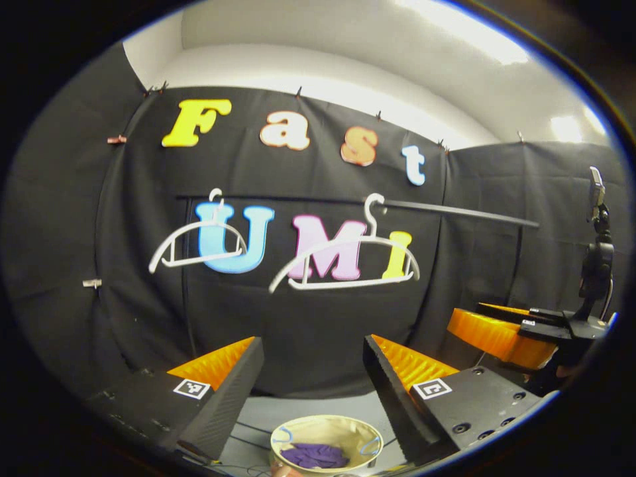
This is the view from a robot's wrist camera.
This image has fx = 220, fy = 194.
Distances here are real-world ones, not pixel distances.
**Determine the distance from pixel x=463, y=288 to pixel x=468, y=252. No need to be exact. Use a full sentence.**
The Euclidean distance from pixel x=463, y=288 to pixel x=468, y=252 measures 0.22 m.

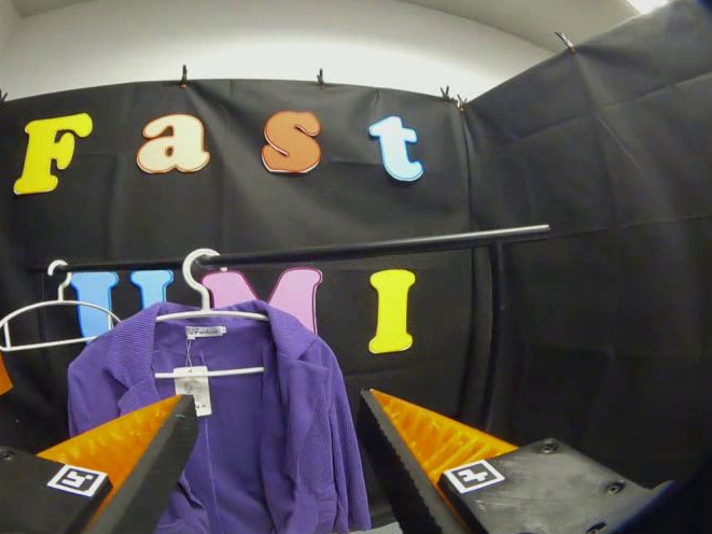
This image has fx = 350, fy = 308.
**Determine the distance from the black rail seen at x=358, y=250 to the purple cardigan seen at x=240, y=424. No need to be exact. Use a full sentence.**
The Euclidean distance from the black rail seen at x=358, y=250 to the purple cardigan seen at x=240, y=424 measures 0.33 m.

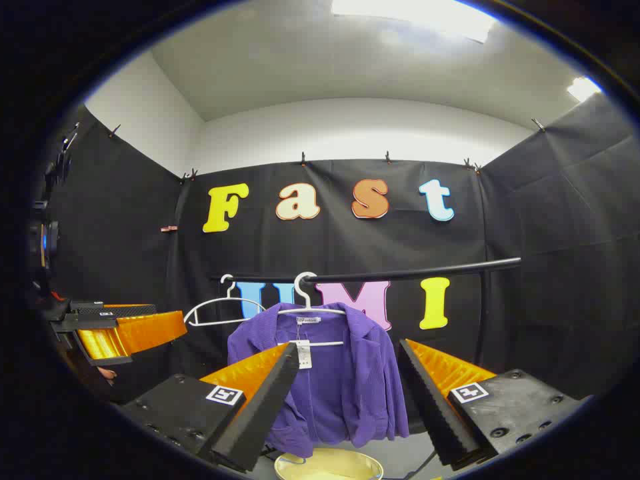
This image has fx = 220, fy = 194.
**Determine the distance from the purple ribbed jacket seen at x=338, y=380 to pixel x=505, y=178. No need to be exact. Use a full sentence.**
The Euclidean distance from the purple ribbed jacket seen at x=338, y=380 to pixel x=505, y=178 measures 1.46 m.

